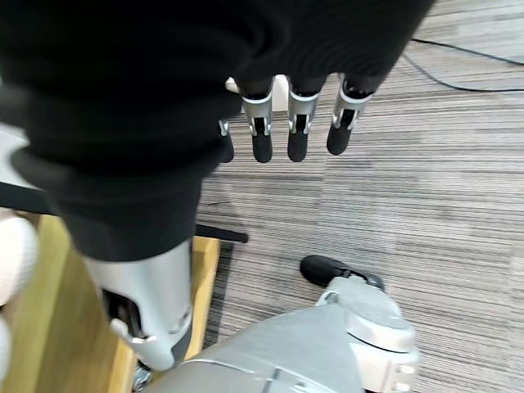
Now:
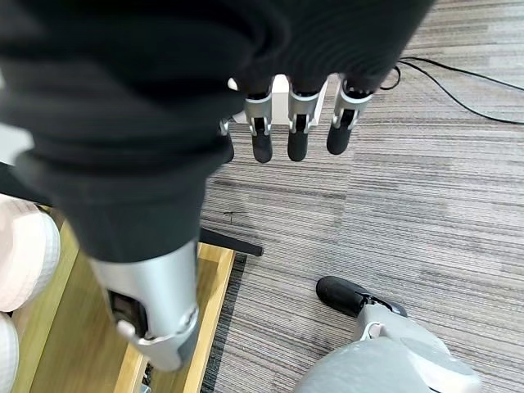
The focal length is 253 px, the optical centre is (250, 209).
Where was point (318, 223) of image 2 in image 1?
[298, 206]
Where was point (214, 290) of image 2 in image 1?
[202, 278]
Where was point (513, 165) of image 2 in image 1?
[481, 133]
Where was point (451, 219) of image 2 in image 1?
[422, 191]
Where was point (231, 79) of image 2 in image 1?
on the gripper
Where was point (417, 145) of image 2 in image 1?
[389, 121]
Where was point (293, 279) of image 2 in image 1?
[278, 261]
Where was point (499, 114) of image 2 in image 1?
[468, 83]
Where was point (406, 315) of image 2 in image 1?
[381, 284]
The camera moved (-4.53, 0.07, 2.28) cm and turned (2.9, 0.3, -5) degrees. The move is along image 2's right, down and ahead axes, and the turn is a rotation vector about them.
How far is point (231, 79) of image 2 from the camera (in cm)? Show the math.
Same point in image 1: it moves with the camera, so can't triangulate
Estimated depth ≈ 6.1 cm
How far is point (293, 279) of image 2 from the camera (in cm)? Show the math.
Same point in image 1: (278, 261)
Lens distortion: small
Without the rotation = (278, 261) rotated by (-2.9, -0.3, 5) degrees = (272, 277)
Shift in x = 272 − 293 = -21 px
Pixels from centre = 272 − 250 = 22 px
Depth = (focal length × move right − pixels from centre × move ahead) / shift = (253 × (-4.53) − 22 × 2.28) / (-21) = (-1146.09 − 50.16) / (-21) = -1196.25 / (-21) = 57.0 cm
